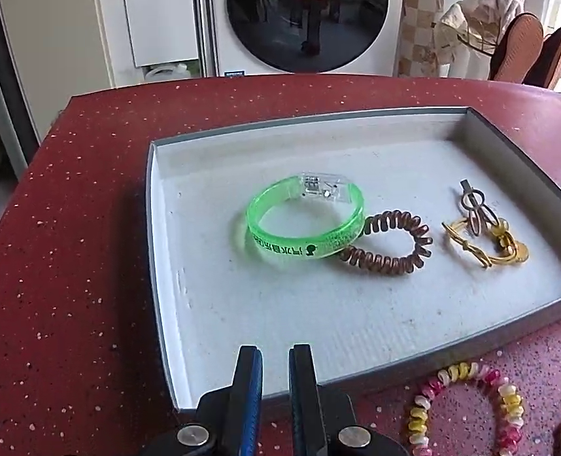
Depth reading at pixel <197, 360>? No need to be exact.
0.20 metres from the camera.
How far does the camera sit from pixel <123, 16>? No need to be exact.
About 1.05 metres.
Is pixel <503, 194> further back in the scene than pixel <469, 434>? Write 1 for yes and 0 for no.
1
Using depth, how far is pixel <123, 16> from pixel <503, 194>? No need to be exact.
approx 1.18 metres
